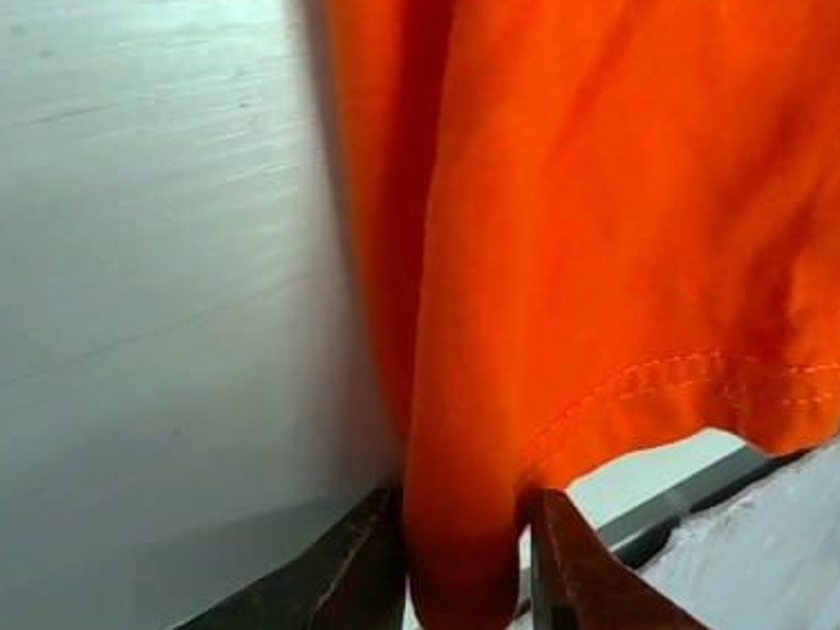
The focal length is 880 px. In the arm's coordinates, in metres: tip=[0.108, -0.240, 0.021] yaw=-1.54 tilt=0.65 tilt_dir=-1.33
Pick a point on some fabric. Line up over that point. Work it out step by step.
Fabric: at (670, 108)
Spot straight below the gripper: (464, 506)
Gap right in the image ≈ 0.039 m
Gap up in the image ≈ 0.060 m
Image right, in the arm's axes = (cos(yaw), sin(yaw)) = (cos(-1.54), sin(-1.54)) = (0.031, -1.000)
Image up, in the arm's axes = (-sin(yaw), cos(yaw)) = (1.000, 0.031)
Move = gap right * image right + gap up * image up = 0.039 * (0.031, -1.000) + 0.060 * (1.000, 0.031) = (0.061, -0.037) m
New position = tip + move = (0.108, -0.240) + (0.061, -0.037) = (0.169, -0.277) m
Distance to move = sqrt(0.061^2 + (-0.037)^2) = 0.071 m
Lined up before moving (within 0.02 m)? 0.071 >= 0.02, so no
